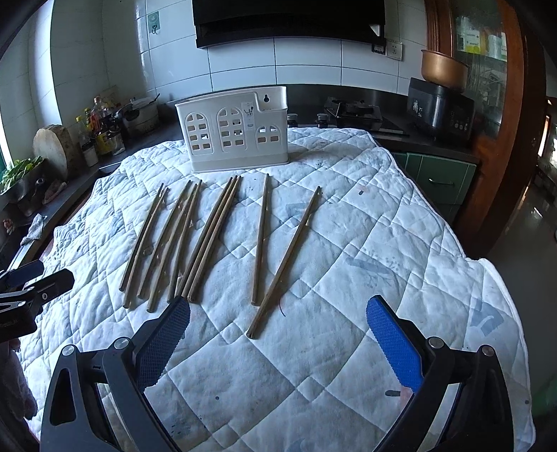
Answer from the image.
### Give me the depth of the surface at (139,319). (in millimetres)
170 mm

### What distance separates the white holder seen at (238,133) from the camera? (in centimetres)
35.1 cm

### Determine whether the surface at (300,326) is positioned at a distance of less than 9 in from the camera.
Yes

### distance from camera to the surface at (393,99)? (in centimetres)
91.9 cm

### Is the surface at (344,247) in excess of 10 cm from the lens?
Yes

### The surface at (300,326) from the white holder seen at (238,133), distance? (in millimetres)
317 mm

